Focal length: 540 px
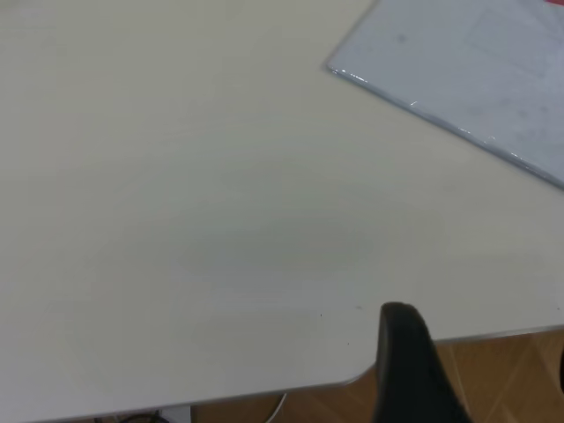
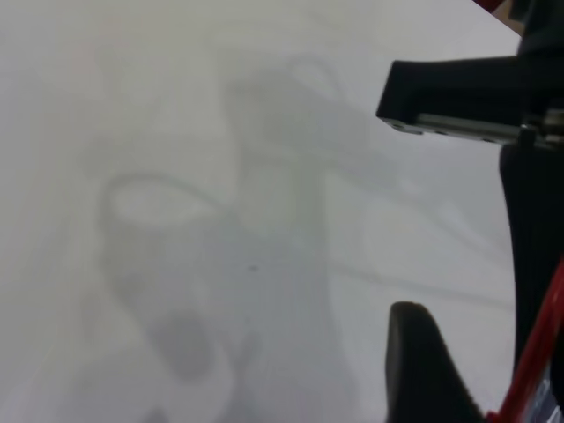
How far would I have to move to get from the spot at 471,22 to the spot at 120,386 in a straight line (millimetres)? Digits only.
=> 450
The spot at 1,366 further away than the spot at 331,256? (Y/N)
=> N.
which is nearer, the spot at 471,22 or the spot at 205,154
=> spot at 205,154
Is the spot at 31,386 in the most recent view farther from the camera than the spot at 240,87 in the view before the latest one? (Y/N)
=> N.
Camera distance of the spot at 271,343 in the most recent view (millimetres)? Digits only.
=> 276
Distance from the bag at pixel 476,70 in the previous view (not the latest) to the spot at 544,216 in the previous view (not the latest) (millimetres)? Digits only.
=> 178
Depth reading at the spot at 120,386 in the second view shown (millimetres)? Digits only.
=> 235
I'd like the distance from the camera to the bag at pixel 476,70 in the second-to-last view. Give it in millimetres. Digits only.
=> 589
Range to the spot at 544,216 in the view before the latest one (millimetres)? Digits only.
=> 517
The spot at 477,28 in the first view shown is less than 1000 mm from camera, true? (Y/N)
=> Y.
